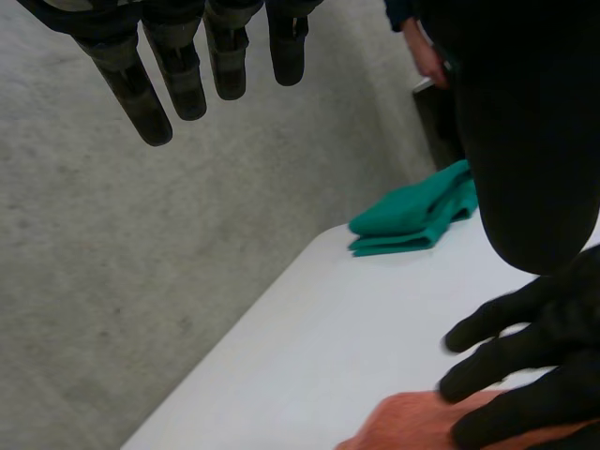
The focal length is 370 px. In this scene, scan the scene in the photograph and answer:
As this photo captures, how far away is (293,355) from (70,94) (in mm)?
566

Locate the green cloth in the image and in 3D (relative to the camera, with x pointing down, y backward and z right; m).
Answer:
(412, 215), at (-0.021, -0.578, 0.176)

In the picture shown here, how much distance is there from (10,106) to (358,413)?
0.648m

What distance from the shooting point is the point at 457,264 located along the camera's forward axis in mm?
493

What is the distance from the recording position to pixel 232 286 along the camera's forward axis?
759 millimetres

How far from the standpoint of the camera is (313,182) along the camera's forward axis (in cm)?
101.4

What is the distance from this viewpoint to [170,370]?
63.3 cm

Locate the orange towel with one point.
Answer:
(403,426)

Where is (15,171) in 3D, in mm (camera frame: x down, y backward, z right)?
(-85, -539, -422)

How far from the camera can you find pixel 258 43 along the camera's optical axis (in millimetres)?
980

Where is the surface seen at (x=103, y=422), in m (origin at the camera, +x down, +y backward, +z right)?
(0.292, -0.548, -0.297)

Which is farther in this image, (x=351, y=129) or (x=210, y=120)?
(x=351, y=129)

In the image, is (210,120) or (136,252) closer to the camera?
(136,252)

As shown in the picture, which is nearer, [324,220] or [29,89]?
[29,89]

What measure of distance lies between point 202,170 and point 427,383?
0.598 m

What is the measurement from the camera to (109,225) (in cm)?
61.6

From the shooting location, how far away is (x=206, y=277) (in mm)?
723

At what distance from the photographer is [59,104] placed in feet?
1.978

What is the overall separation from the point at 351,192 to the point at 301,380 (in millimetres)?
753
